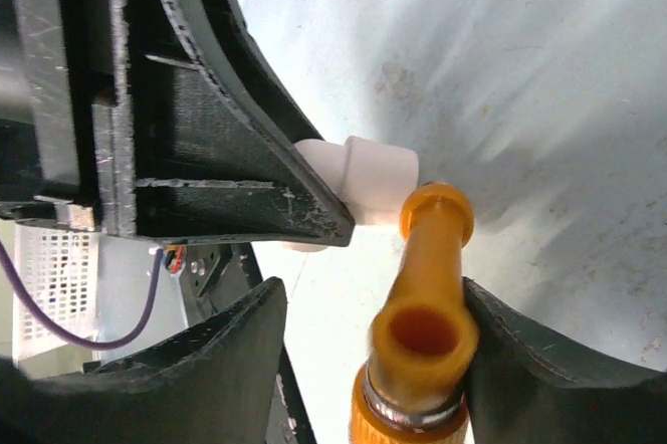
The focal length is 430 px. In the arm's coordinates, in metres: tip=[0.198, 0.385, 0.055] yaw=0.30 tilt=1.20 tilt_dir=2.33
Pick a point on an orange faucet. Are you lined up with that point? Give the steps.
Orange faucet: at (410, 410)
Going straight down, the gripper lands at: (451, 284)
Error right in the picture ≈ 0.039 m (measured parallel to the ground, though from here the point appears left of the landing spot)
Error up in the picture ≈ -0.030 m
Picture right, in the arm's axes = (cos(yaw), sin(yaw)) = (cos(0.30), sin(0.30)) = (0.955, 0.296)
Picture up, in the arm's axes = (-sin(yaw), cos(yaw)) = (-0.296, 0.955)
Move = error right * picture right + error up * picture up = 0.039 * (0.955, 0.296) + (-0.030) * (-0.296, 0.955) = (0.046, -0.017) m
Goal = tip + move = (0.198, 0.385) + (0.046, -0.017) = (0.244, 0.368) m
Length of the move = sqrt(0.046^2 + (-0.017)^2) = 0.049 m
Lined up (within 0.02 m)? 0.049 >= 0.02, so no
